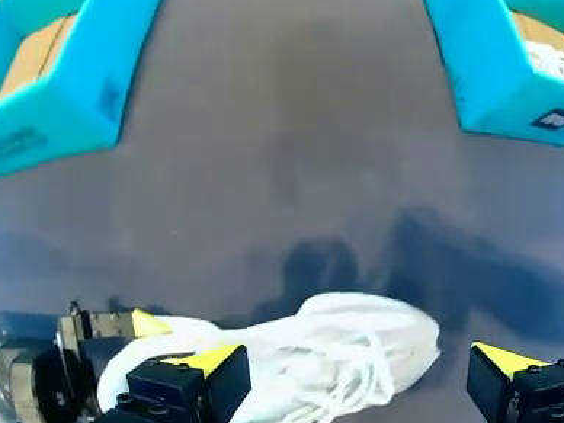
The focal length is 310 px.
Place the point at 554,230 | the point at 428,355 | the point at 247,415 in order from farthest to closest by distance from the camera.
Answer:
the point at 554,230
the point at 428,355
the point at 247,415

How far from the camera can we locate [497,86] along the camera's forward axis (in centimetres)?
23.4

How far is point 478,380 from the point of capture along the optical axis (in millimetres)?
77

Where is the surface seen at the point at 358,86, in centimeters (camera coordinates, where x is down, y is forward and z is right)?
(-14.6, 32.6, 8.1)

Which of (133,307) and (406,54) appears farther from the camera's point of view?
(406,54)

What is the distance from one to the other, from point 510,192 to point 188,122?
39.0 centimetres

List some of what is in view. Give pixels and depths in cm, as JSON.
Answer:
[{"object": "shoe", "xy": [320, 368], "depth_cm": 19.4}]

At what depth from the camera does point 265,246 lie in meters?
0.29

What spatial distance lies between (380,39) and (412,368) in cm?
38.0

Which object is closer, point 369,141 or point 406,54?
point 369,141

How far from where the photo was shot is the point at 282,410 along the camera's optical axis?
0.18 m

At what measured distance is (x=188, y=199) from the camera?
11.99 inches

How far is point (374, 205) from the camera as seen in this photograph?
0.980ft

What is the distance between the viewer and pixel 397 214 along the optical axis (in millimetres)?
296

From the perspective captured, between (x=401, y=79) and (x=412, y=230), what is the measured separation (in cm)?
18.7

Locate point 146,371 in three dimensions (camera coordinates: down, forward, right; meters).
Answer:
(0.042, 0.072, -0.041)

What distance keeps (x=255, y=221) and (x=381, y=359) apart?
172 millimetres

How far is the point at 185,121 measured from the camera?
32.2 centimetres
